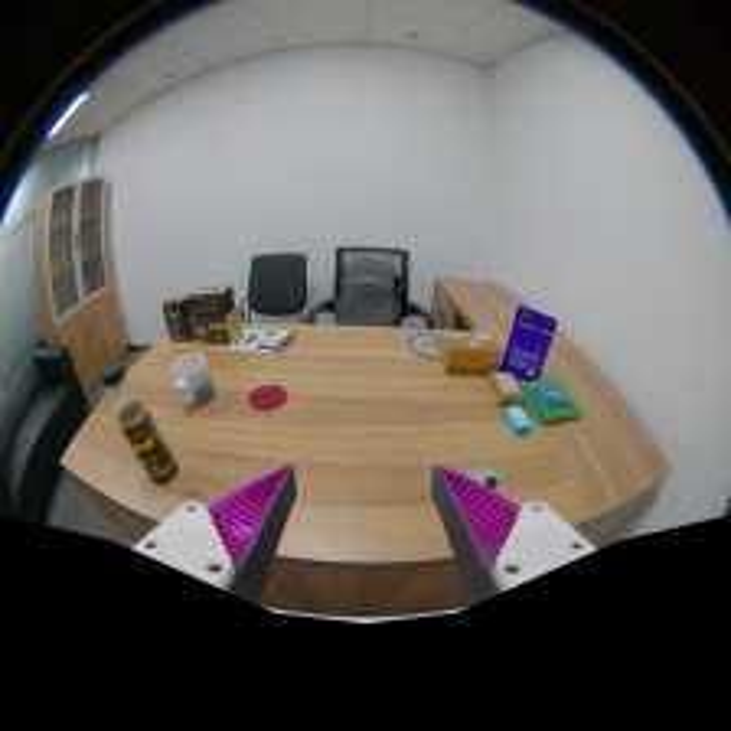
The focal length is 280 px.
[request] Okay, the dark bottle at x=145, y=438 versus the point at x=530, y=337: which one's closer to the camera?
[reply] The dark bottle
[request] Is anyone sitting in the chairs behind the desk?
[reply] No, they're empty.
[request] How far off is the point at x=553, y=403 from whoever took this picture (inches)?
[reply] Roughly 22.9 inches
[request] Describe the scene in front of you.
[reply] A wooden desk stands in a white-walled office, with a mug, a bottle, some boxes and several colourful packages on it. Two dark chairs are behind the desk, and a wooden cabinet with glass doors is on the left. Two gripper fingers with magenta ridged pads reach in from the bottom.
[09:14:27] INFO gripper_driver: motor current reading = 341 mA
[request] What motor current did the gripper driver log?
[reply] The gripper driver logged a motor current of 341 mA.
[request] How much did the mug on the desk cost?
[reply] I can't tell from the photo.
